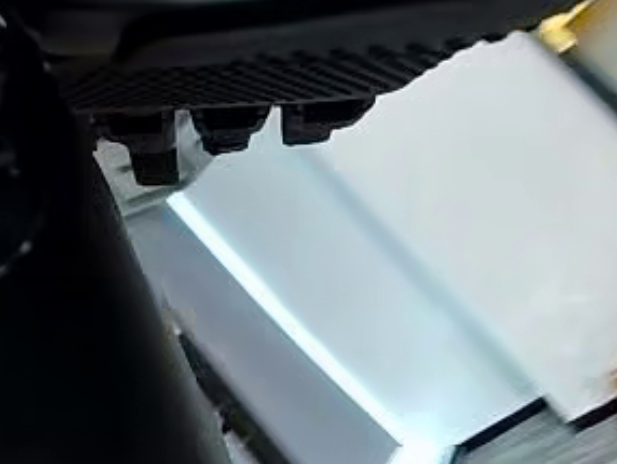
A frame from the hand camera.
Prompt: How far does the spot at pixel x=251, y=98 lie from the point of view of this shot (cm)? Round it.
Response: 9cm.

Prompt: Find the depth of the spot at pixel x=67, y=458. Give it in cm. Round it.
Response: 7cm.

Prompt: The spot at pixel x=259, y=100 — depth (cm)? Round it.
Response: 9cm.

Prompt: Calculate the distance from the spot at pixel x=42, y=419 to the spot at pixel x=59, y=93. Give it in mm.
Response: 38mm.

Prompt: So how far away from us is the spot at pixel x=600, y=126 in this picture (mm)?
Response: 1940mm.

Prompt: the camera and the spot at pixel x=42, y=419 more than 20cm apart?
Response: No.

